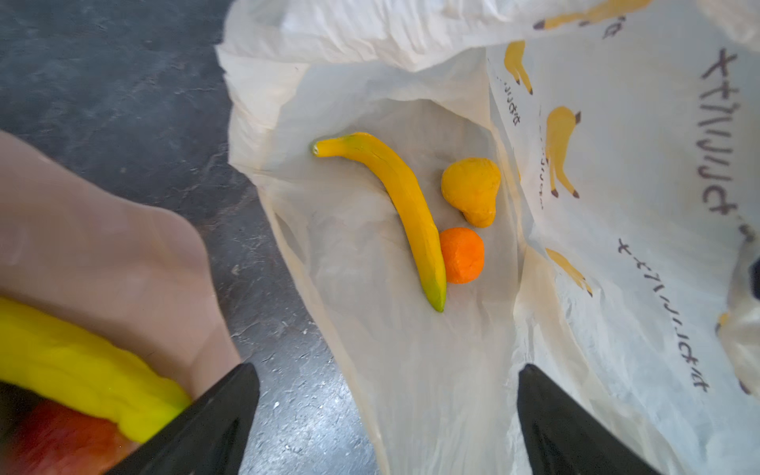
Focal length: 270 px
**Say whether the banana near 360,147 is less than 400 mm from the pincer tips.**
yes

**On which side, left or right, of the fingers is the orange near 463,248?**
right

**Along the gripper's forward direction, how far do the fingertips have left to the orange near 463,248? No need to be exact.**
180 mm

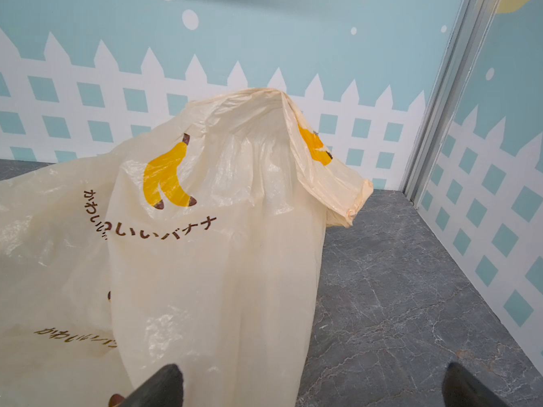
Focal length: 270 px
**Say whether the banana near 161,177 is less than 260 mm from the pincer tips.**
yes

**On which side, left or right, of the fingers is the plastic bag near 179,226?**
left

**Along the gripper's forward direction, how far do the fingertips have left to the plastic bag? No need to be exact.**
96 mm

